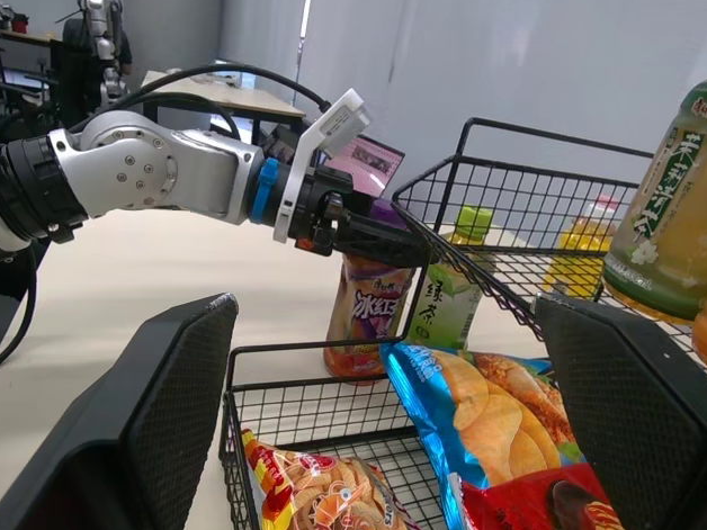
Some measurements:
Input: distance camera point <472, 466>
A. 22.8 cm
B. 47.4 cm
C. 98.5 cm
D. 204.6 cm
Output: A
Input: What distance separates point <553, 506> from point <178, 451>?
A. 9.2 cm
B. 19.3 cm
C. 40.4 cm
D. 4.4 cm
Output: B
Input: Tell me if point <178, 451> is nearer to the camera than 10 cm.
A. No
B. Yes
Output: B
